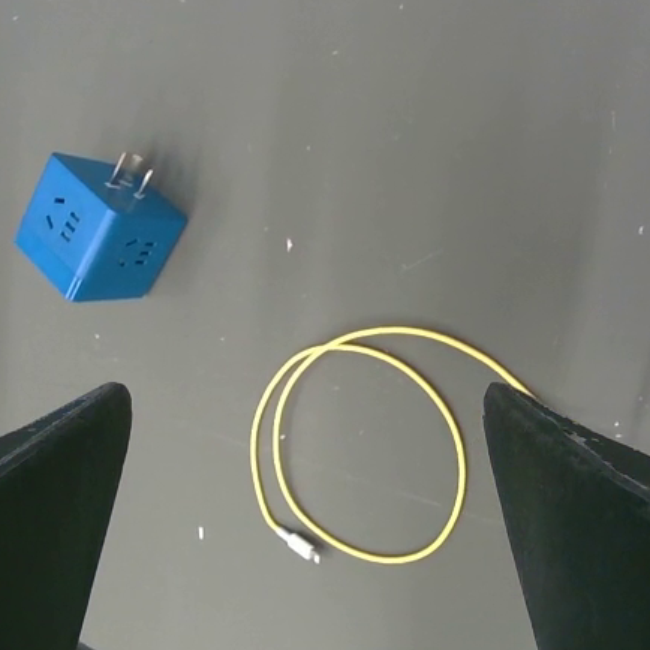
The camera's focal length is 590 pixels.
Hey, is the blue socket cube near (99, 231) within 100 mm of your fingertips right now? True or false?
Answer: False.
